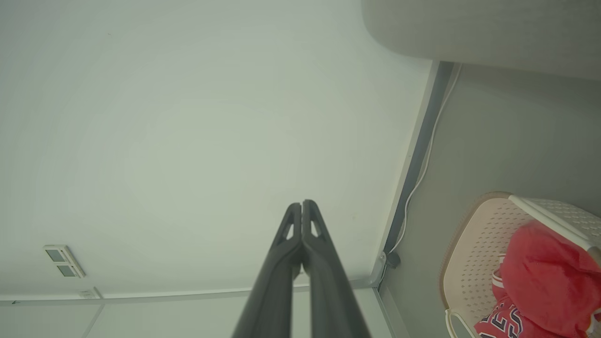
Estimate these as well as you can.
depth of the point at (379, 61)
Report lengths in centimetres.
about 64.7 cm
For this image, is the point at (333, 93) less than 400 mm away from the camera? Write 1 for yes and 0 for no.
0
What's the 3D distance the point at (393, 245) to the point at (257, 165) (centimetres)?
about 67.4 cm
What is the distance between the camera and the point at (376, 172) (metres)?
about 0.825 m
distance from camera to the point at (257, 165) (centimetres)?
about 76.1 cm
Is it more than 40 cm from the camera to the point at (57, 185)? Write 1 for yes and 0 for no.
1
